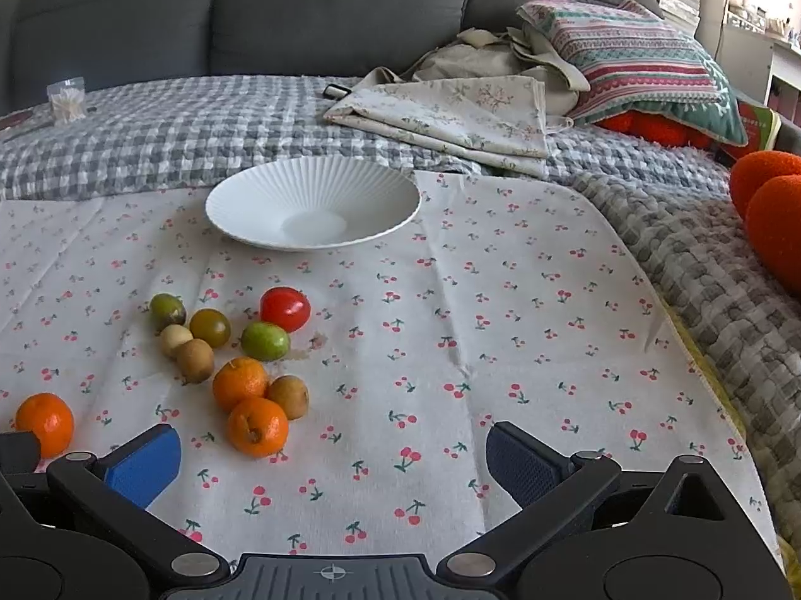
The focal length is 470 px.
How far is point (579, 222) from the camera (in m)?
0.446
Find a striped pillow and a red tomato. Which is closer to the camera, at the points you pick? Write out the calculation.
Striped pillow: at (629, 56), depth ≈ 56.9 cm
Red tomato: at (286, 309), depth ≈ 34.5 cm
Depths: 34.5 < 56.9
Answer: red tomato
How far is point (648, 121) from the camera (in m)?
0.627
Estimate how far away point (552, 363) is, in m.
0.317
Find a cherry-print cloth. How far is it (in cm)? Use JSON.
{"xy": [507, 303], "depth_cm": 37.7}
